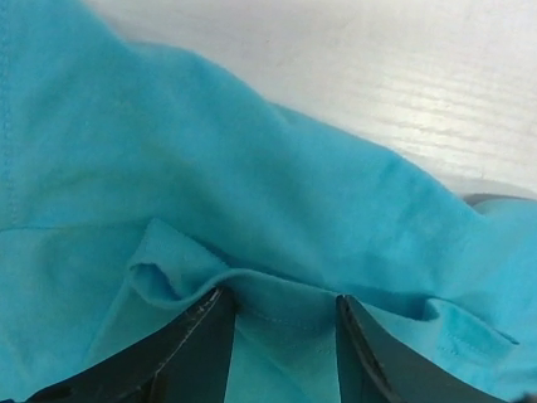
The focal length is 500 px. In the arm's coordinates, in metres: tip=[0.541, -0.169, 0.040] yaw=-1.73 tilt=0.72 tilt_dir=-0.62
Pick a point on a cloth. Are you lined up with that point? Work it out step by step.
Cloth: pixel (93, 178)
Where the gripper would land, going straight down: (274, 296)
Error right in the picture ≈ -0.050 m
Error up in the picture ≈ 0.039 m
Picture right, in the arm's axes = (cos(yaw), sin(yaw)) = (cos(-1.73), sin(-1.73)) = (-0.159, -0.987)
Picture up, in the arm's axes = (-sin(yaw), cos(yaw)) = (0.987, -0.159)
Move = error right × picture right + error up × picture up = -0.050 × (-0.159, -0.987) + 0.039 × (0.987, -0.159) = (0.046, 0.043) m
Target = tip + move = (0.541, -0.169) + (0.046, 0.043) = (0.587, -0.126) m
Length of the move = √(0.046² + 0.043²) = 0.063 m
Lined up (within 0.02 m)? 0.063 ≥ 0.02, so no
